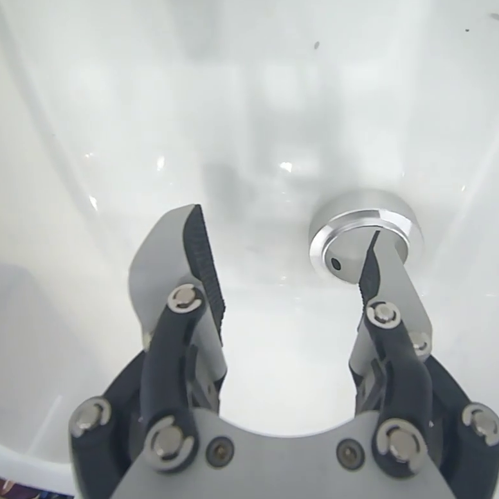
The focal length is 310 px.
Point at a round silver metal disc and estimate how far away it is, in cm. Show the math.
Pixel: (343, 227)
Endpoints: (309, 252), (415, 216)
Size in the image = sqrt((415 - 309)^2 + (252 - 216)^2) = 112 px
Actual size: about 4.7 cm
Depth = focal length * actual size / size in the image = 310 * 4.7 / 112 = 13.0 cm
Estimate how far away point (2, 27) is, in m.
0.097
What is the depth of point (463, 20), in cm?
8.8
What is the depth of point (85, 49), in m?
0.101
